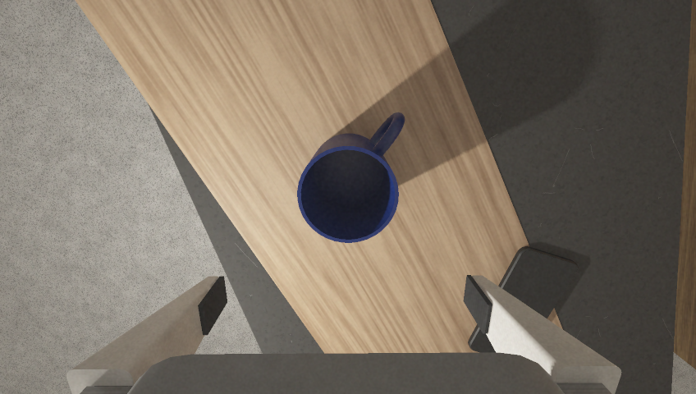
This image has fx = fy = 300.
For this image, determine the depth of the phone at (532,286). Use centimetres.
35.5 centimetres
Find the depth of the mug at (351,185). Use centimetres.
32.4 centimetres
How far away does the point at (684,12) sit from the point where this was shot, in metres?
0.276 metres
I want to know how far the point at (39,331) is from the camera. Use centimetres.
131.4 centimetres
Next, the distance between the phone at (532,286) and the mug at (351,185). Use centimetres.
24.4 centimetres
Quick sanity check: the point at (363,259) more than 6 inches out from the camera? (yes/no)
yes
